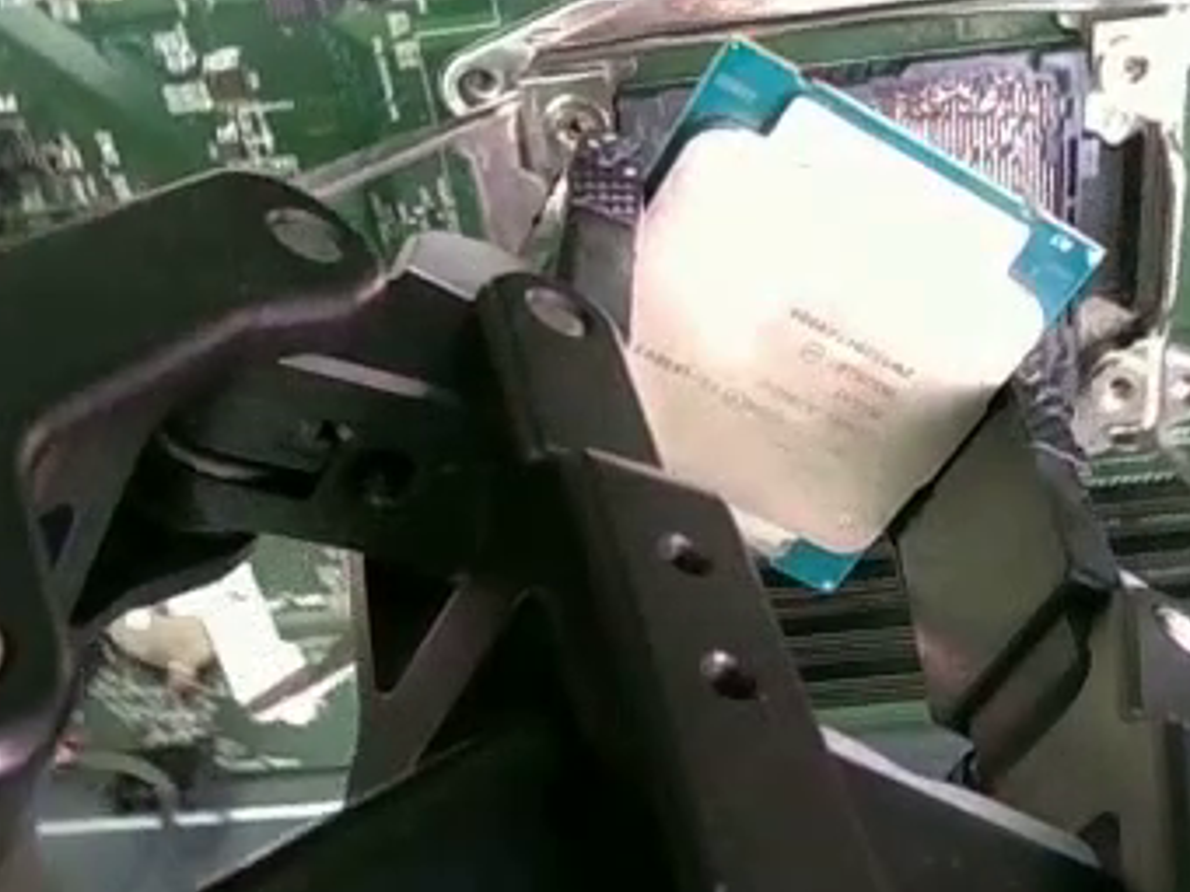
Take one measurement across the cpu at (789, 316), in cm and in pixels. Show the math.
Real size ≈ 4.3 cm
Endpoints: (637, 224), (972, 427)
Size in pixels = sqrt((972 - 637)^2 + (427 - 224)^2) = 392 px
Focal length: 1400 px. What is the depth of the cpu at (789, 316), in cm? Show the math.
Distance from the camera = focal length * real size / size in pixels = 1400 * 4.3 / 392 = 15.4 cm
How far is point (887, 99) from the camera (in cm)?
17.5
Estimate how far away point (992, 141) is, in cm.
17.8
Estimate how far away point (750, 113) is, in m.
0.137
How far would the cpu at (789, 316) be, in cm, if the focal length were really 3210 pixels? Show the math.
Distance from the camera = focal length * real size / size in pixels = 3210 * 4.3 / 392 = 35.2 cm
